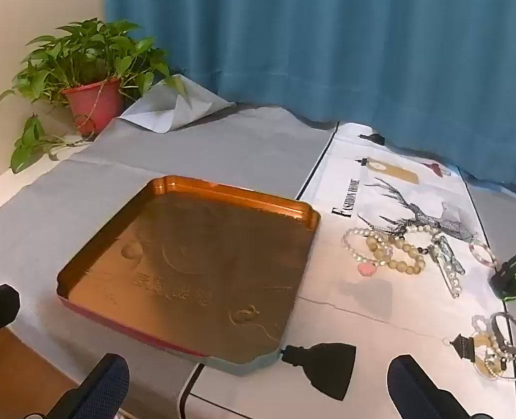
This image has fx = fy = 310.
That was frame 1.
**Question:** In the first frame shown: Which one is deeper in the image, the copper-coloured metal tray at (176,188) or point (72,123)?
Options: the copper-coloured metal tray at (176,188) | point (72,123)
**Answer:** point (72,123)

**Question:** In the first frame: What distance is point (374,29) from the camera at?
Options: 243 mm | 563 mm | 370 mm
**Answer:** 563 mm

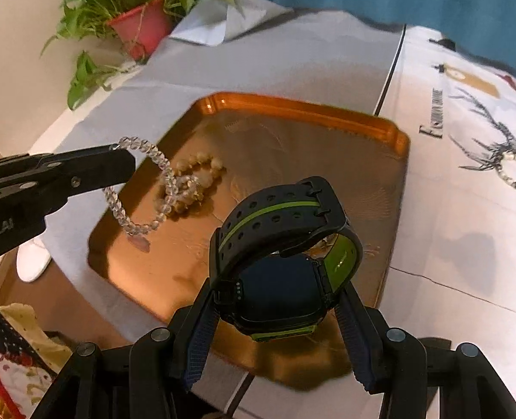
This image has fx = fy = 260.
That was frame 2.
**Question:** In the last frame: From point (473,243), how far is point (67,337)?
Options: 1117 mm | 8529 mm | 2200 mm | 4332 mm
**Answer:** 1117 mm

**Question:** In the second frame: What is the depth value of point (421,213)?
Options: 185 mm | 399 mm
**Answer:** 185 mm

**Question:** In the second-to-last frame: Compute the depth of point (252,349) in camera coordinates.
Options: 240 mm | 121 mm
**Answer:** 240 mm

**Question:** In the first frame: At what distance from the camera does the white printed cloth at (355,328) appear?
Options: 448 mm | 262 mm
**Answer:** 262 mm

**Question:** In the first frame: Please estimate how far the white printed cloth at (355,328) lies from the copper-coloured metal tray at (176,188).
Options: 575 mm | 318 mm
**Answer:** 318 mm

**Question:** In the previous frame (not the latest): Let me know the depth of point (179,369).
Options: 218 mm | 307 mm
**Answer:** 218 mm

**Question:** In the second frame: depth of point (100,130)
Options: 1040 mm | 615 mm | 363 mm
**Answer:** 363 mm

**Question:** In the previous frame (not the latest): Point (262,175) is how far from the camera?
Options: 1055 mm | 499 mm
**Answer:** 499 mm

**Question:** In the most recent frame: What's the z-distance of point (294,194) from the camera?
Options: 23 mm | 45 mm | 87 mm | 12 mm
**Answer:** 87 mm

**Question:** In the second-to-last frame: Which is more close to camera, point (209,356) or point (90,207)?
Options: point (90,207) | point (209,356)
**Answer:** point (209,356)

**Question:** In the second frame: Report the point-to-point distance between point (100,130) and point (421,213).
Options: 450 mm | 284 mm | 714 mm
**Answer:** 450 mm

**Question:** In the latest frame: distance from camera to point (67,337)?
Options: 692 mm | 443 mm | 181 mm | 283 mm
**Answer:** 692 mm

